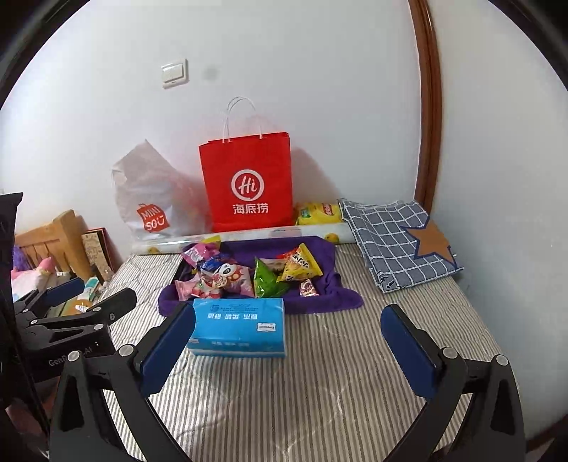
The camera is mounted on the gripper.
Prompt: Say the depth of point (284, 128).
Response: 57.2 cm

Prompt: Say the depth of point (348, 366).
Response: 28.3 cm

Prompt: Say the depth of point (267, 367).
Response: 29.1 cm

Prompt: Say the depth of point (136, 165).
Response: 40.9 cm

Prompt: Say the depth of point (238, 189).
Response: 53.5 cm

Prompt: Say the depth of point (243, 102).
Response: 52.4 cm

